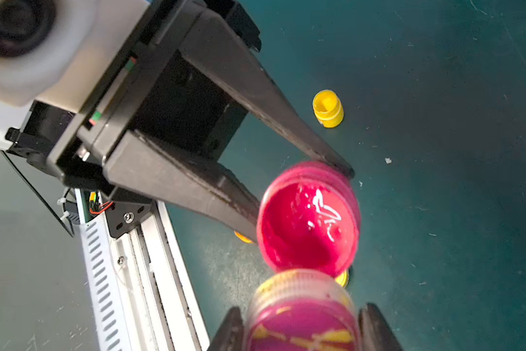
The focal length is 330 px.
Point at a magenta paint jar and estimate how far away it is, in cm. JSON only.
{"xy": [303, 326], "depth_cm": 8.2}
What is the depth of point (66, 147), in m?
0.134
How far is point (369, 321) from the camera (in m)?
0.085
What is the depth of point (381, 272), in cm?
32.5
